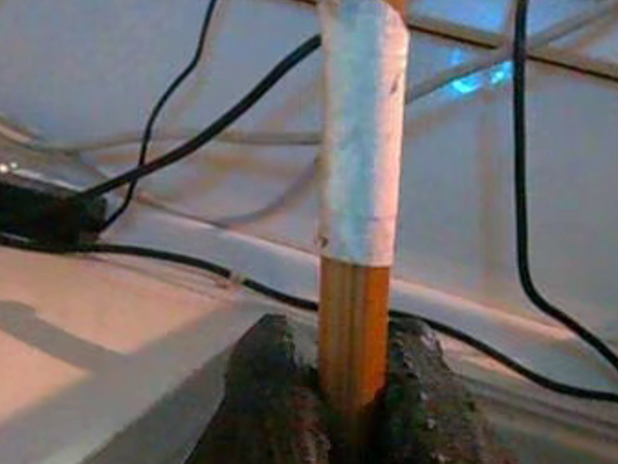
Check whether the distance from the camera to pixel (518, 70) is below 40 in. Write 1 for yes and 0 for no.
1
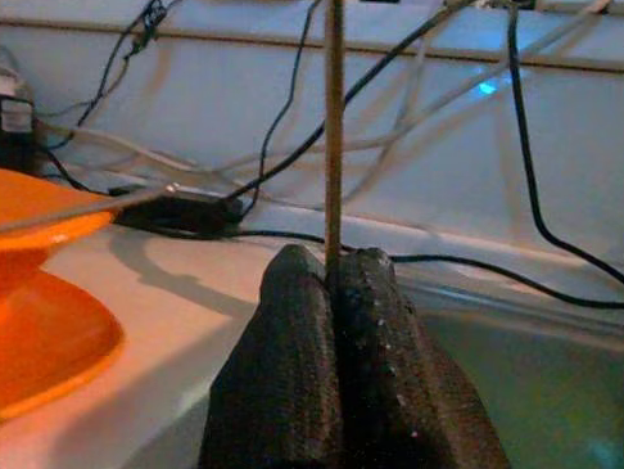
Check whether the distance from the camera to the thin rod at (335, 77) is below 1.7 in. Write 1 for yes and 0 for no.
0
